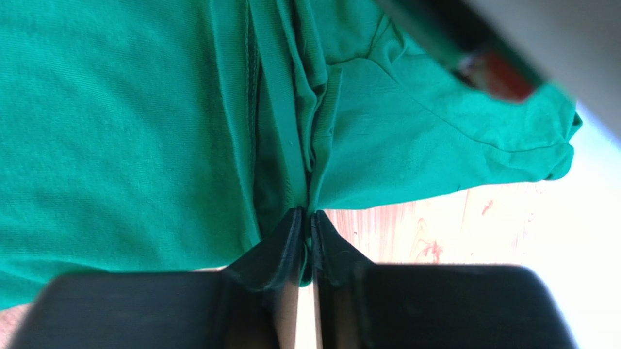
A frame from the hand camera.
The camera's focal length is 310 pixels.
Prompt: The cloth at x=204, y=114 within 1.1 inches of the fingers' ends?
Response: no

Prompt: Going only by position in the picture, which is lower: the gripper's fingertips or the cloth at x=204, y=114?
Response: the gripper's fingertips

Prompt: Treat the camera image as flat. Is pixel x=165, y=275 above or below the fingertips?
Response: below

